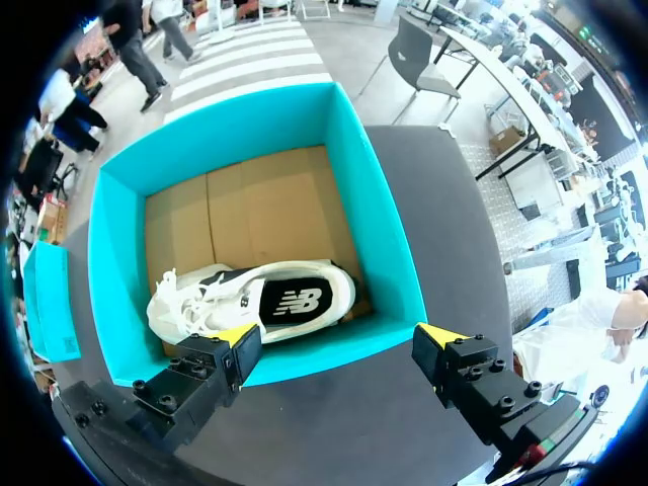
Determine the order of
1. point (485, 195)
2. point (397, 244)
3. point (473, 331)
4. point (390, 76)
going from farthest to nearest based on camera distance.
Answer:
1. point (390, 76)
2. point (485, 195)
3. point (473, 331)
4. point (397, 244)

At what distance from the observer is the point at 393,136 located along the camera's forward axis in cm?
37.5

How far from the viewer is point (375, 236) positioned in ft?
0.770

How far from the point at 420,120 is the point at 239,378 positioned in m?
1.861

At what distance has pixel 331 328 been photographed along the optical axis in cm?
27.4

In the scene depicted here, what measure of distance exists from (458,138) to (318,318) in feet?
6.283

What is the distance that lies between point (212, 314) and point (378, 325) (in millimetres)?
178

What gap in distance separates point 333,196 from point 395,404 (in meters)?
0.360

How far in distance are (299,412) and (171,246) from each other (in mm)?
333

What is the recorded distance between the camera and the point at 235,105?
0.193 meters

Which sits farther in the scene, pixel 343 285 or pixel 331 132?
pixel 331 132

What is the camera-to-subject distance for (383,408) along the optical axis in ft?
0.908

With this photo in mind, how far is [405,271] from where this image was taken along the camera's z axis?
0.183 metres

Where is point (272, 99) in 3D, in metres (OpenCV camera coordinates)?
(-0.080, -0.184, 0.207)

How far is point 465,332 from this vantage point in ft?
1.054

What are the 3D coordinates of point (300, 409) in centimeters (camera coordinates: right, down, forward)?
(-5.9, 25.0, 26.0)

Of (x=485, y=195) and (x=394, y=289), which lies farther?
(x=485, y=195)

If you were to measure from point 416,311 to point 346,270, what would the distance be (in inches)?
5.75

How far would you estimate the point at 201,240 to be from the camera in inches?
11.02

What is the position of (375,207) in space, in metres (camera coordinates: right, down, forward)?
(0.038, -0.043, 0.214)

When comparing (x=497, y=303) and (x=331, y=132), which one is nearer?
(x=331, y=132)

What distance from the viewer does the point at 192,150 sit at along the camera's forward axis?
0.231 meters

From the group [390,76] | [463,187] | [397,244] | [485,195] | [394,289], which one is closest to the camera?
[397,244]
